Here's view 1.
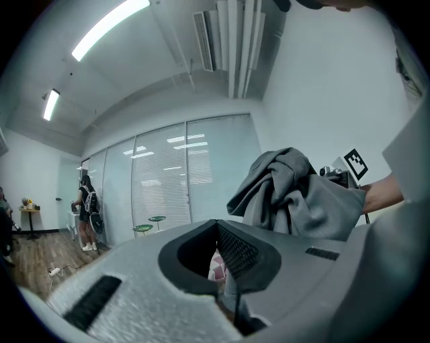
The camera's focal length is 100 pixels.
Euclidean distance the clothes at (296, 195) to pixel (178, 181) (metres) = 1.5
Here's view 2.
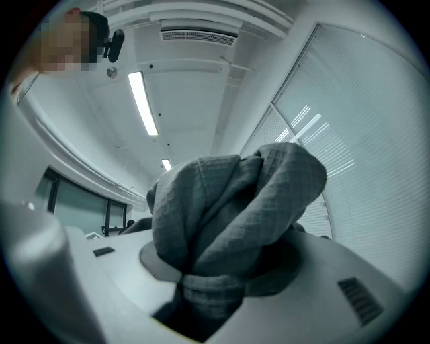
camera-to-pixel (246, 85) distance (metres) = 1.5
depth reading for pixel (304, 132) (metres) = 0.7
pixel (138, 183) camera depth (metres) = 3.2
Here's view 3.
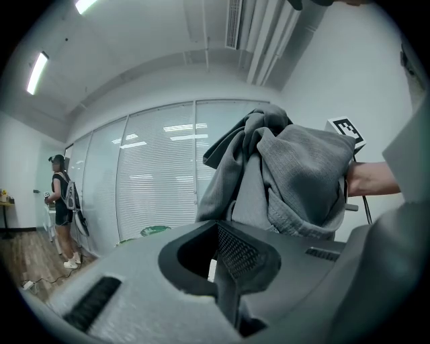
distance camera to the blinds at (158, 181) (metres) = 1.0
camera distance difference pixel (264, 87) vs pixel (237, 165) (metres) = 1.1
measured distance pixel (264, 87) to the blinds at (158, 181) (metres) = 2.0
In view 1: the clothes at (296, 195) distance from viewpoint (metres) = 0.1
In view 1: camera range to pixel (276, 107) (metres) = 1.1
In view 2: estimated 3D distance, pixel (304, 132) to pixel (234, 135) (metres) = 1.6
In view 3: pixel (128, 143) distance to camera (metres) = 1.1
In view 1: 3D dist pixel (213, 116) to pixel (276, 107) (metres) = 1.0
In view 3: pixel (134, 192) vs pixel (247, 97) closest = pixel (134, 192)
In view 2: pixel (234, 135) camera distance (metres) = 2.2
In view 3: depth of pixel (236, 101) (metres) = 1.2
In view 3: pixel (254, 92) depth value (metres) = 1.2
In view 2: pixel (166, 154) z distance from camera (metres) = 3.1
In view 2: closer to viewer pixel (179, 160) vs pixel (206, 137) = pixel (206, 137)
